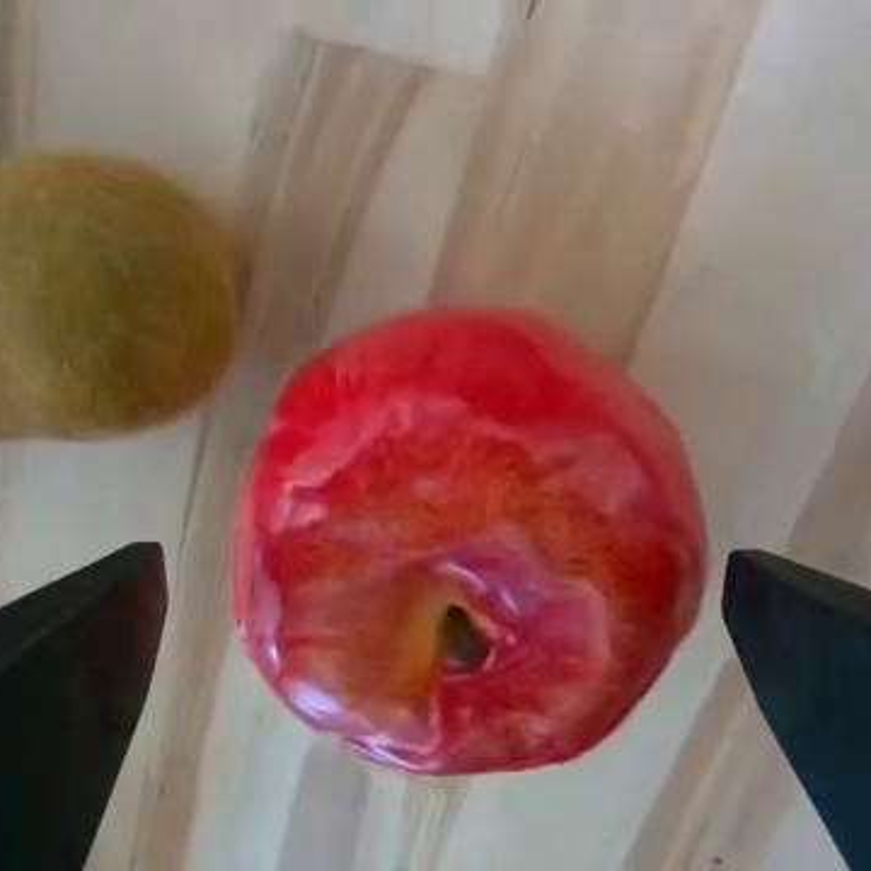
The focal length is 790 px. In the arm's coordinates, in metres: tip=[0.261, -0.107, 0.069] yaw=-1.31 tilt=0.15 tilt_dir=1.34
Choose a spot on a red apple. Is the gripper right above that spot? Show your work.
Red apple: pixel (470, 533)
Going straight down, the gripper lands at: (449, 579)
Gap right in the picture ~ 0.003 m
Gap up in the picture ~ 0.007 m
Picture right, in the arm's axes = (cos(yaw), sin(yaw)) = (cos(-1.31), sin(-1.31)) = (0.258, -0.966)
Picture up, in the arm's axes = (-sin(yaw), cos(yaw)) = (0.966, 0.258)
Move = gap right * picture right + gap up * picture up = 0.003 * (0.258, -0.966) + 0.007 * (0.966, 0.258) = (0.008, -0.001) m
Goal = tip + move = (0.261, -0.107) + (0.008, -0.001) = (0.269, -0.108) m
Distance to move = sqrt(0.008**2 + (-0.001)**2) = 0.008 m
Lined up (within 0.02 m)? 0.008 < 0.02, so yes
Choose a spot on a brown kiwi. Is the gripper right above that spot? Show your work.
Brown kiwi: pixel (30, 289)
Going straight down, the gripper lands at: (449, 579)
Gap right in the picture ~ -0.069 m
Gap up in the picture ~ 0.038 m
Picture right, in the arm's axes = (cos(yaw), sin(yaw)) = (cos(-1.31), sin(-1.31)) = (0.258, -0.966)
Picture up, in the arm's axes = (-sin(yaw), cos(yaw)) = (0.966, 0.258)
Move = gap right * picture right + gap up * picture up = -0.069 * (0.258, -0.966) + 0.038 * (0.966, 0.258) = (0.019, 0.076) m
Goal = tip + move = (0.261, -0.107) + (0.019, 0.076) = (0.280, -0.031) m
Distance to move = sqrt(0.019**2 + 0.076**2) = 0.078 m
Lined up (within 0.02 m)? 0.078 >= 0.02, so no
